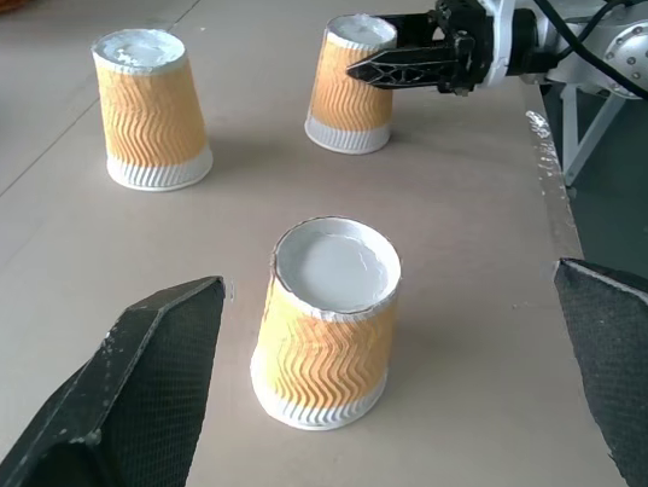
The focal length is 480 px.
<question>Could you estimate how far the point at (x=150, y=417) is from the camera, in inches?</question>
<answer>2.6in</answer>
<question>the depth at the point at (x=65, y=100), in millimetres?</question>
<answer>380mm</answer>
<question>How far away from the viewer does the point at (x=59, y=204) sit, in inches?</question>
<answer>12.1in</answer>
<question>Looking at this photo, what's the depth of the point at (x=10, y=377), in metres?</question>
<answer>0.230m</answer>
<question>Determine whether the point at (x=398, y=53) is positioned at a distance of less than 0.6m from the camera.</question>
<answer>Yes</answer>
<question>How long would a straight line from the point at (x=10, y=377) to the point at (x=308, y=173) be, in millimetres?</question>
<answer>219mm</answer>
